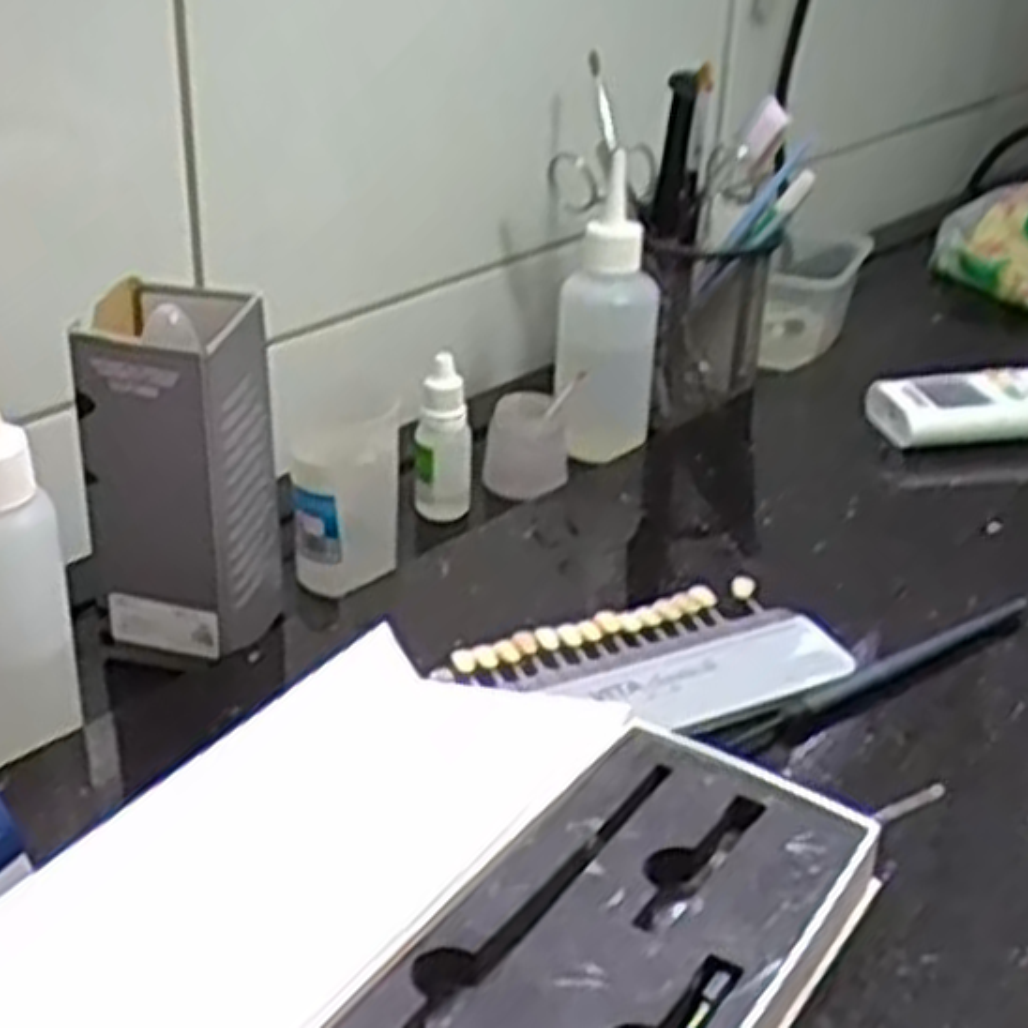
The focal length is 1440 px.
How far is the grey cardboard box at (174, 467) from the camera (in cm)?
53.1
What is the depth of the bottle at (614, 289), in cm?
67.0
